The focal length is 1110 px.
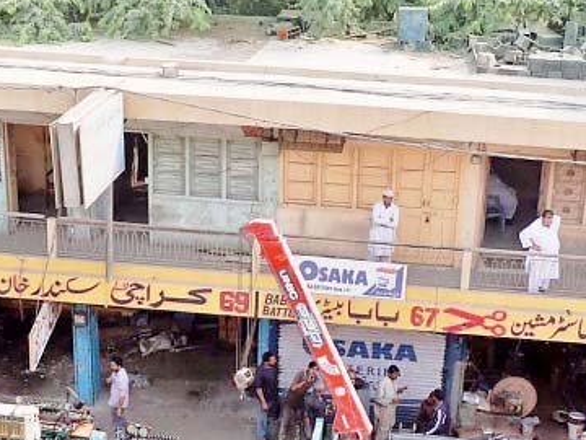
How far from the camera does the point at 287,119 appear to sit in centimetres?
1530

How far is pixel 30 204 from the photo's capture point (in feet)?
61.5

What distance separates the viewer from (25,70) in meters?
16.7

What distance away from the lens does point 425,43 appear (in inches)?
752

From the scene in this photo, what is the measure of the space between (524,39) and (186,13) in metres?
5.76

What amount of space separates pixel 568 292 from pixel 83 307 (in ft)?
23.2

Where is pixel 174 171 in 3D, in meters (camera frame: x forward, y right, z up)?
(17.05, -1.75, 0.71)

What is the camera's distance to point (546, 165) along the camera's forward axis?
1650 cm

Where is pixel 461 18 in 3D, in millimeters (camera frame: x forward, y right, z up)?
(19763, 2995, 3570)

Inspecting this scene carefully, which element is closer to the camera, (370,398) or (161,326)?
(370,398)

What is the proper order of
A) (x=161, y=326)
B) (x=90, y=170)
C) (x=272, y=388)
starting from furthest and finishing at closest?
(x=161, y=326) → (x=272, y=388) → (x=90, y=170)

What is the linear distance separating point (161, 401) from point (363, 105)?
19.8 ft

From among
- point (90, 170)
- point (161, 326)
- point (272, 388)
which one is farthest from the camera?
point (161, 326)

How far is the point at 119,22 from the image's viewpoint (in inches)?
768

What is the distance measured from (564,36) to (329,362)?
9.29 m

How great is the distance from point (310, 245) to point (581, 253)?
4.15 meters

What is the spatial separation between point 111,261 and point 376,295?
3735 mm

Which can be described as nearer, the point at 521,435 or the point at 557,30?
the point at 521,435

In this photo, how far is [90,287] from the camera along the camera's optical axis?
1609cm

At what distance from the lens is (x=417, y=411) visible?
17049 mm

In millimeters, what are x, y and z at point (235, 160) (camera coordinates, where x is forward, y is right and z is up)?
(16852, -846, 881)

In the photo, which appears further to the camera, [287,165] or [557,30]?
[557,30]

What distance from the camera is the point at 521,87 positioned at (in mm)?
16384
